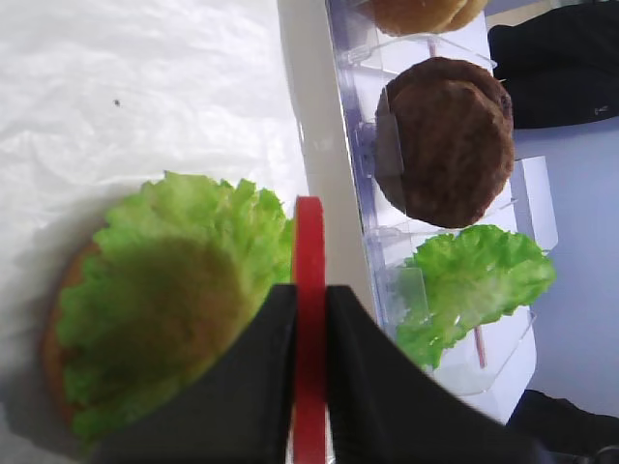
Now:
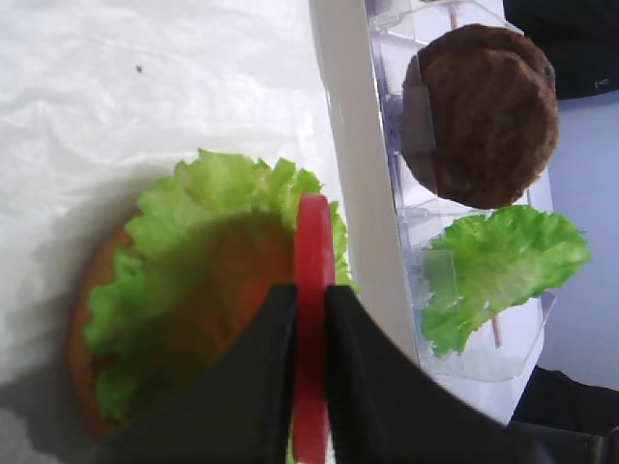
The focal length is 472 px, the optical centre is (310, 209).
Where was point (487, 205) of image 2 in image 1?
[452, 224]
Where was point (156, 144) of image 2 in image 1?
[130, 167]
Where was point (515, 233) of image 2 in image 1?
[482, 251]
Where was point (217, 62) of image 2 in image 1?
[190, 95]
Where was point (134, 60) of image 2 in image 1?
[113, 95]
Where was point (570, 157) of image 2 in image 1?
[571, 181]
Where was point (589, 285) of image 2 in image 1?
[595, 310]
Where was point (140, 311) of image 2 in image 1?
[106, 311]
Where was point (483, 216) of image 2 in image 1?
[451, 235]
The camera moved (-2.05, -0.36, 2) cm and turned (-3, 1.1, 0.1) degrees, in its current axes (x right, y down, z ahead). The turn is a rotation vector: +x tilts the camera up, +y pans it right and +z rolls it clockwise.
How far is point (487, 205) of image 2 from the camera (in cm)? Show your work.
Same point in image 1: (452, 224)
Lens distortion: small
Without the rotation = (452, 224) rotated by (3, -1.1, -0.1) degrees = (442, 199)
Shift in x = 442 - 487 = -45 px
Pixels from centre = 442 - 310 = 132 px
Depth = (focal length * move right - pixels from centre * move ahead) / shift = (472 * (-2.05) - 132 * 2) / (-45) = (-967.6 - 264) / (-45) = -1231.6 / (-45) = 27.4 cm
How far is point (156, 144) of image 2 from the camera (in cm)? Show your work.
Same point in image 1: (130, 167)
Lens distortion: small
Without the rotation = (130, 167) rotated by (3, -1.1, -0.1) degrees = (118, 142)
Shift in x = 118 - 156 = -38 px
Pixels from centre = 118 - 310 = -192 px
Depth = (focal length * move right - pixels from centre * move ahead) / shift = (472 * (-2.05) - (-192) * 2) / (-38) = (-967.6 - (-384)) / (-38) = -583.6 / (-38) = 15.4 cm
